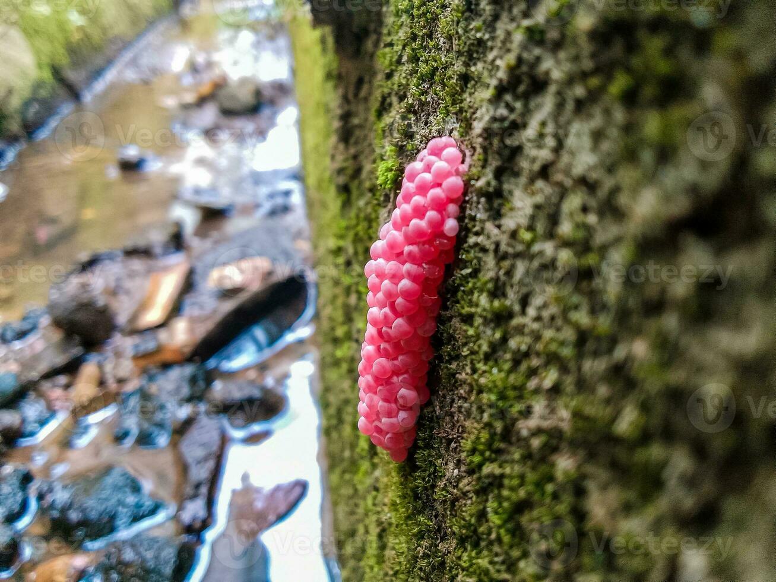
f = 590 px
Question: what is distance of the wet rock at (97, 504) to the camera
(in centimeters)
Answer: 68.2 centimeters from the camera.

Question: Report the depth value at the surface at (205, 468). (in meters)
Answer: Somewhere near 0.744 meters.

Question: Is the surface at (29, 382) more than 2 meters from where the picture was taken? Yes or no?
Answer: no

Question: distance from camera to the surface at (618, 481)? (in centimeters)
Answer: Its depth is about 27.7 centimeters.

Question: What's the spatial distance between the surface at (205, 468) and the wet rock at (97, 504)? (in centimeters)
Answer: It's about 12.5 centimeters.

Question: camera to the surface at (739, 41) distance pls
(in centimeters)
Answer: Depth: 25.2 centimeters.

